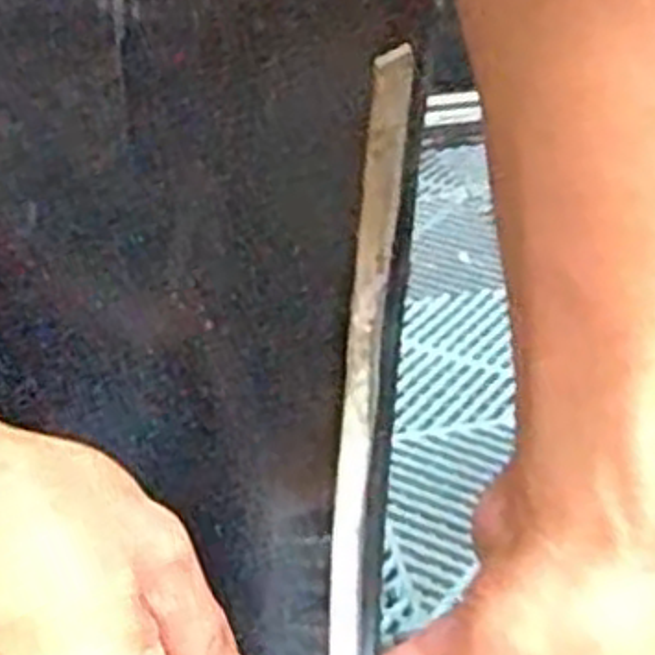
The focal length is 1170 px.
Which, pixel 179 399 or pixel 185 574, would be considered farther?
pixel 179 399

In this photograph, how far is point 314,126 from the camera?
33.1 centimetres

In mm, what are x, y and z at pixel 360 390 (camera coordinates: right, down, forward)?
(10, 19, 357)

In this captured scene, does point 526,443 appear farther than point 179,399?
No

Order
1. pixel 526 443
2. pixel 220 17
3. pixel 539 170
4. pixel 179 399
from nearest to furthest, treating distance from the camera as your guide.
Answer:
pixel 539 170, pixel 526 443, pixel 220 17, pixel 179 399

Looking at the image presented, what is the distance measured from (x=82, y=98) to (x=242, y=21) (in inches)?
1.93

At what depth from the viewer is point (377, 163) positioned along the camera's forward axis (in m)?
0.333

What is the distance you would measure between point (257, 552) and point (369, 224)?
0.359 ft

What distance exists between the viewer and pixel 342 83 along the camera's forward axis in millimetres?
326

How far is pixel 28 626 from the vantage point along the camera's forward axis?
0.946ft

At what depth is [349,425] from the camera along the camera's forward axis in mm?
360

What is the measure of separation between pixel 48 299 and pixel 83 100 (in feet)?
0.203

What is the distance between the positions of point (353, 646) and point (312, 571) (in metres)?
0.026

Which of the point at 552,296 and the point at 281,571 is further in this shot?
the point at 281,571

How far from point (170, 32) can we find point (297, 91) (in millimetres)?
38

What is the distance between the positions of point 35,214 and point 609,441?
17.7 centimetres

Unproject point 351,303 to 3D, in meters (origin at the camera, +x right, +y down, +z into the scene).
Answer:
(0.007, -0.007, 0.350)

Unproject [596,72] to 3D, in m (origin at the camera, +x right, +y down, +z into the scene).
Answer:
(0.052, -0.049, 0.235)

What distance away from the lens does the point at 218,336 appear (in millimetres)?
355

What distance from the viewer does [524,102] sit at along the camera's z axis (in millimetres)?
248

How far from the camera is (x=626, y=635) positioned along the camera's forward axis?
0.897ft

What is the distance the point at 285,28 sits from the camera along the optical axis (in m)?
0.322

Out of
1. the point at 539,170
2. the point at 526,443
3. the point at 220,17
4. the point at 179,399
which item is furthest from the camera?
the point at 179,399
